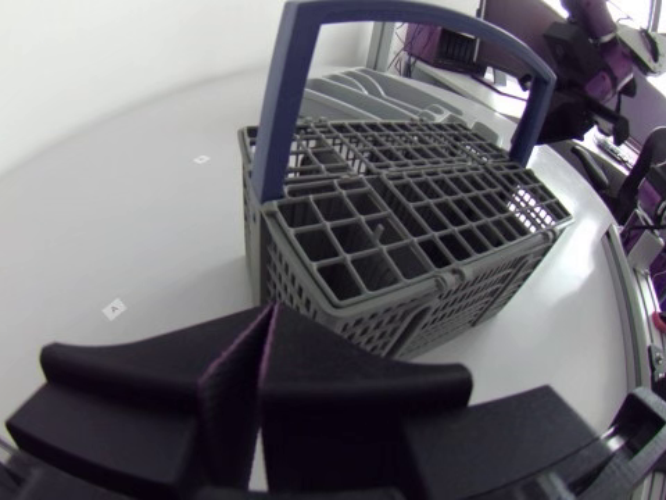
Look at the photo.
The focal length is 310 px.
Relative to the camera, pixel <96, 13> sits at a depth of 29.0 centimeters.
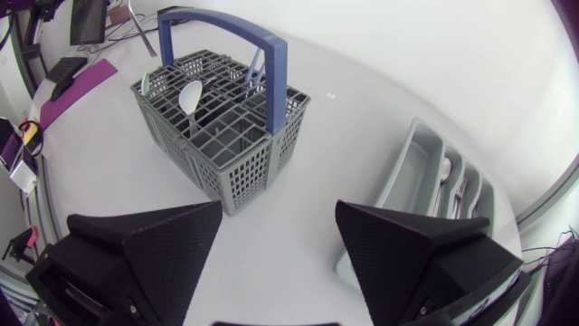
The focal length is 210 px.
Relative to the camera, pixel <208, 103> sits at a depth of 21.4 centimeters.
